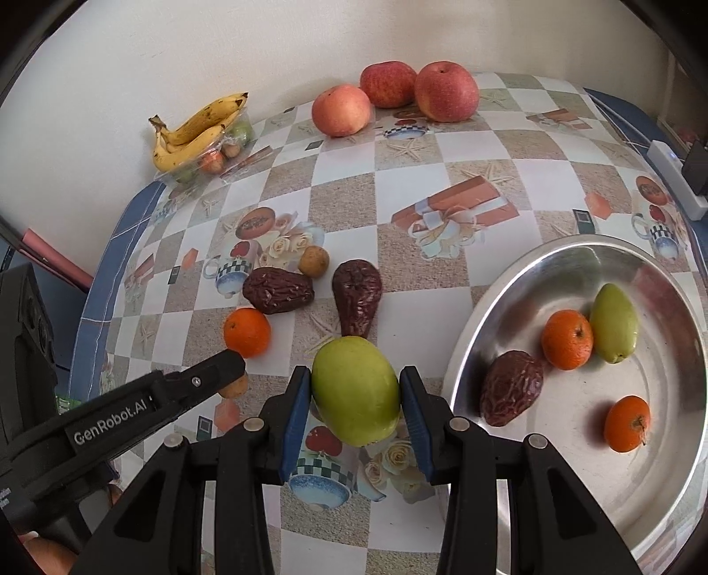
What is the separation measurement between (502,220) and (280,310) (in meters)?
0.186

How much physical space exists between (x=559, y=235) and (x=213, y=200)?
0.397m

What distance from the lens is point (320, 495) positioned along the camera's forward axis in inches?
5.88

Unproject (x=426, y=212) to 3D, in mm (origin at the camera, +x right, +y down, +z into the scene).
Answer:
(59, -73, 204)

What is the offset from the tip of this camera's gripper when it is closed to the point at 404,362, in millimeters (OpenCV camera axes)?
(32, 1, 42)

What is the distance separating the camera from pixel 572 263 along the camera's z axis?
0.443 ft

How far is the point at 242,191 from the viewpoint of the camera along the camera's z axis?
302mm

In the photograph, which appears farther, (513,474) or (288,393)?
(288,393)

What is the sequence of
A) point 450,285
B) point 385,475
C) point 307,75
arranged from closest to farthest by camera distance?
point 385,475
point 450,285
point 307,75

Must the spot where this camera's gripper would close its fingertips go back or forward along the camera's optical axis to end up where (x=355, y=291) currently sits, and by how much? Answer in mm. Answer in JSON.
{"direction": "forward", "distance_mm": 41}

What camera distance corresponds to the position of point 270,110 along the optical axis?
1.246 feet

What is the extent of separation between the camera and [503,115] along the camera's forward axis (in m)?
0.231

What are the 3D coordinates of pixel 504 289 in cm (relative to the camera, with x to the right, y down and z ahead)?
(8.5, -0.8, 13.6)

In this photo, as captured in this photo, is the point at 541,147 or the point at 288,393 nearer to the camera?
the point at 288,393

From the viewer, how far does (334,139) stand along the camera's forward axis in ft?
0.954

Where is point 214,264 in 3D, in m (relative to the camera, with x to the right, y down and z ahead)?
(-0.150, -0.043, 0.266)

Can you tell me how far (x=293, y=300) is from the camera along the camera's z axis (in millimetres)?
198

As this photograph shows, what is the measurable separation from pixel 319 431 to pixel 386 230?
0.523 feet

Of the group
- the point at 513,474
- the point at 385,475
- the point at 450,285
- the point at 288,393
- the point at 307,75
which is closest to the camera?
the point at 513,474

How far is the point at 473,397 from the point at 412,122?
297mm

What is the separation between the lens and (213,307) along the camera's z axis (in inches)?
9.66

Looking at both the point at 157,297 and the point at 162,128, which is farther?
the point at 162,128

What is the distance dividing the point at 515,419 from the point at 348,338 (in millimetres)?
116

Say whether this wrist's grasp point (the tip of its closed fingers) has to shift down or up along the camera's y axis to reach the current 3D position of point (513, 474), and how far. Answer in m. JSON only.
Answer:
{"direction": "down", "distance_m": 0.016}

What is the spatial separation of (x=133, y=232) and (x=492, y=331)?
638 mm

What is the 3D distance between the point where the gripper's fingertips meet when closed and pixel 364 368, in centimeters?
2.2

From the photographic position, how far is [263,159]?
0.324 meters
